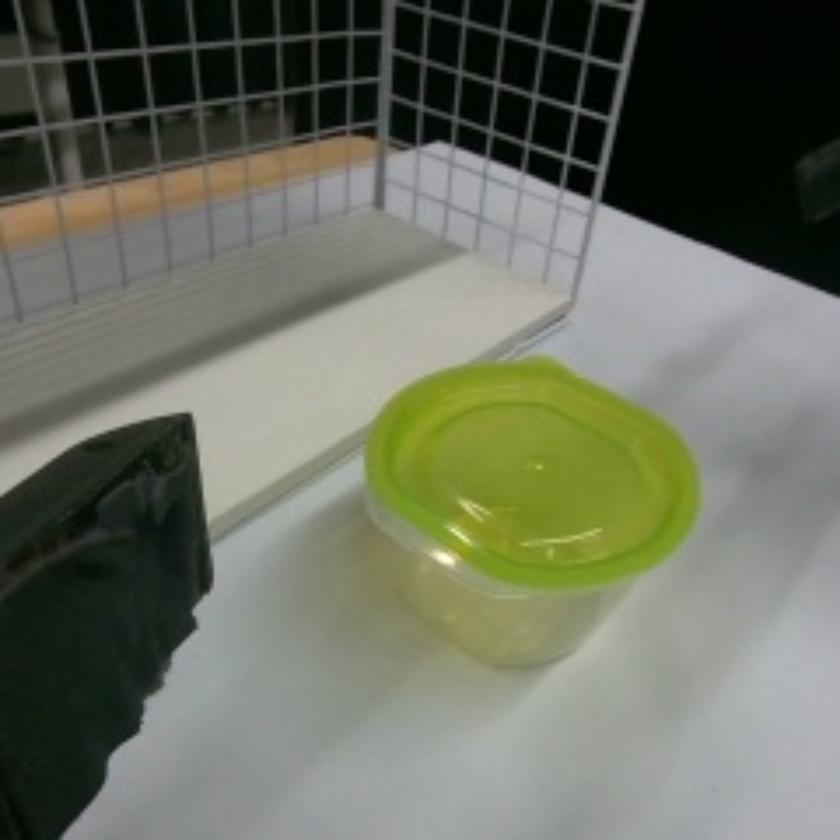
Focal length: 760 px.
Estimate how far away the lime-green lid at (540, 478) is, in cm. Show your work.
Actual span ~ 10.2 cm
Edges: (391, 399), (673, 549)
Apparent span = sqrt((673 - 391)**2 + (549 - 399)**2) = 319 px
Distance from the camera = focal length * actual span / apparent span = 760 * 10.2 / 319 = 24.3 cm
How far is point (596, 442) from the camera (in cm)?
26.3
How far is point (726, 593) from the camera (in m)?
0.294
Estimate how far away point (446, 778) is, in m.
0.218
